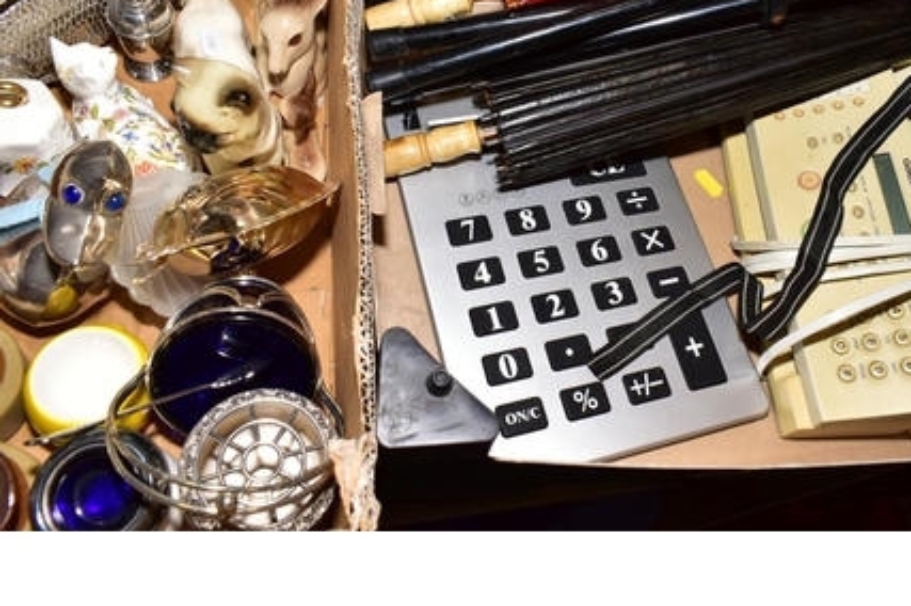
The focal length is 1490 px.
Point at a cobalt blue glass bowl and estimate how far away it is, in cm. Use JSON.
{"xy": [229, 351], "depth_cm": 94.4}
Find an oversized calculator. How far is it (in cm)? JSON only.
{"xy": [570, 304], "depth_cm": 106.3}
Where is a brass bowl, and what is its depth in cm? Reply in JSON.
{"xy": [235, 220], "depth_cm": 91.8}
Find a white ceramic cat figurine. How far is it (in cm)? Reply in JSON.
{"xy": [118, 109], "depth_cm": 99.5}
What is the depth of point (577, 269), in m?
1.08
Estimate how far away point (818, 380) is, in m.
1.00
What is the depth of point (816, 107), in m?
1.10
